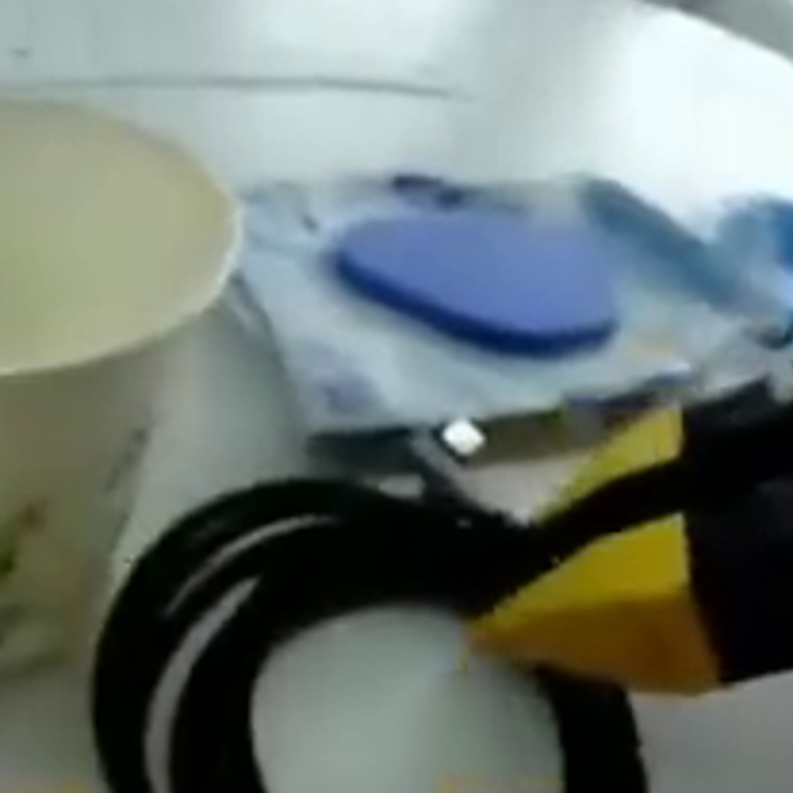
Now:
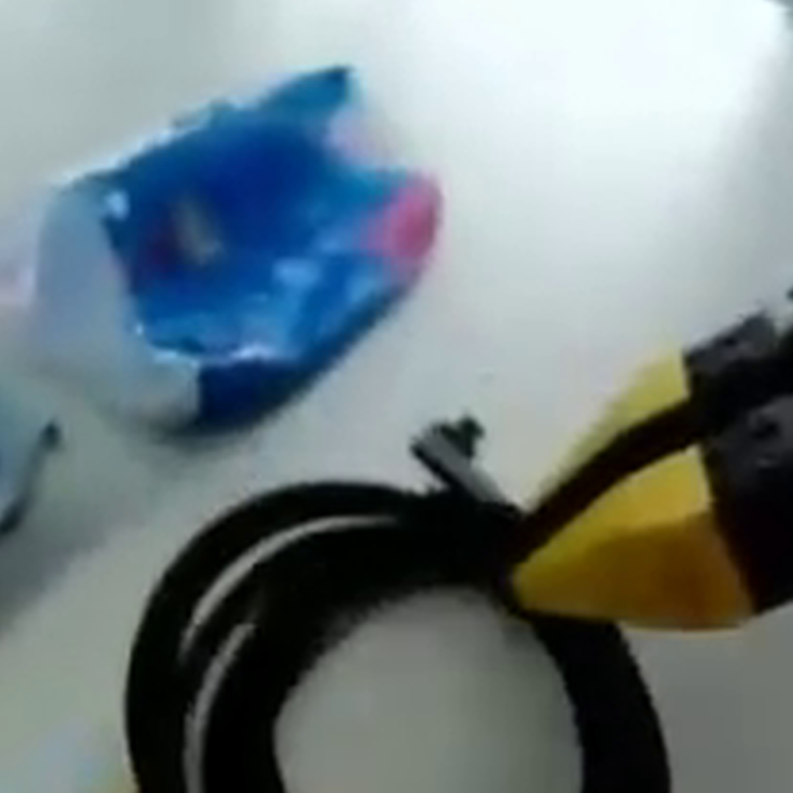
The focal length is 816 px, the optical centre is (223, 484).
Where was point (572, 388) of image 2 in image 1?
out of view
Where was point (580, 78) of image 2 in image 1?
out of view
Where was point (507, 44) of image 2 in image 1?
out of view
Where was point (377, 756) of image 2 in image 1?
out of view
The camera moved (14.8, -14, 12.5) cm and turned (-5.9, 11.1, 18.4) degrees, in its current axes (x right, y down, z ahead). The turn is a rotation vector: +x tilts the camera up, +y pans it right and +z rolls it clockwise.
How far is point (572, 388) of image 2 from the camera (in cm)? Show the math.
Match in image 1: out of view, so can't triangulate
Depth by eye ≈ 21.7 cm
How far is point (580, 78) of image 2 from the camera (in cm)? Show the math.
Match in image 1: out of view, so can't triangulate
Depth by eye ≈ 40.7 cm
